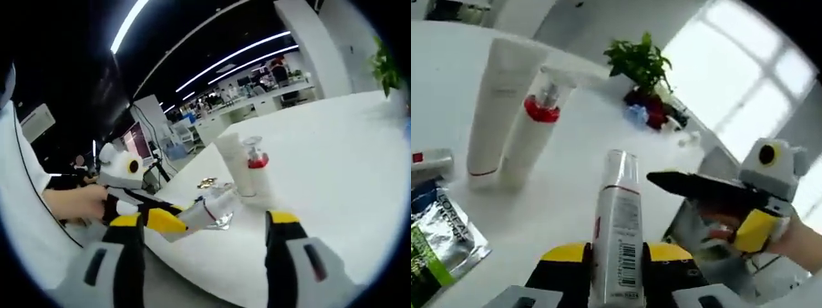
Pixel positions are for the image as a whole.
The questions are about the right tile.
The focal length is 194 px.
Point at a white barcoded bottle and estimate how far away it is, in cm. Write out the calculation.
Pixel: (618, 232)
Endpoints: (594, 230), (642, 230)
Size in pixels = 642 - 594 = 48 px
Actual size ≈ 3.0 cm
Distance from the camera = focal length · actual size / size in pixels = 194 · 3.0 / 48 = 12.1 cm
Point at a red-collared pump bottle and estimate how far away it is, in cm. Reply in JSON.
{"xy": [534, 126], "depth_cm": 19.3}
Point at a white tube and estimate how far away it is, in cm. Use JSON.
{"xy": [499, 109], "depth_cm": 15.4}
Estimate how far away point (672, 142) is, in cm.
104.3
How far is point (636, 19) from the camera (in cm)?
204.0
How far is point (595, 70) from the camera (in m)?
1.232
